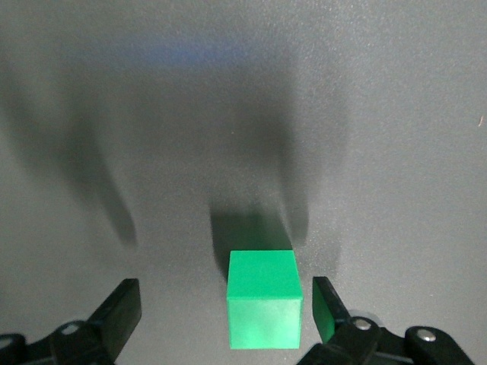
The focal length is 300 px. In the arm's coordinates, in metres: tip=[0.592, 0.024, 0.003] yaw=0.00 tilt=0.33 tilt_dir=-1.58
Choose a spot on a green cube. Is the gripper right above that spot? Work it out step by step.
Green cube: at (264, 293)
Spot straight below the gripper: (227, 297)
Error right in the picture ~ 0.019 m
Error up in the picture ~ 0.024 m
Picture right, in the arm's axes = (cos(yaw), sin(yaw)) = (cos(0.00), sin(0.00)) = (1.000, 0.000)
Picture up, in the arm's axes = (-sin(yaw), cos(yaw)) = (0.000, 1.000)
Move = error right * picture right + error up * picture up = 0.019 * (1.000, 0.000) + 0.024 * (0.000, 1.000) = (0.019, 0.024) m
Target = tip + move = (0.592, 0.024) + (0.019, 0.024) = (0.611, 0.048) m
Length of the move = sqrt(0.019**2 + 0.024**2) = 0.031 m
Lined up (within 0.02 m)? 0.031 >= 0.02, so no
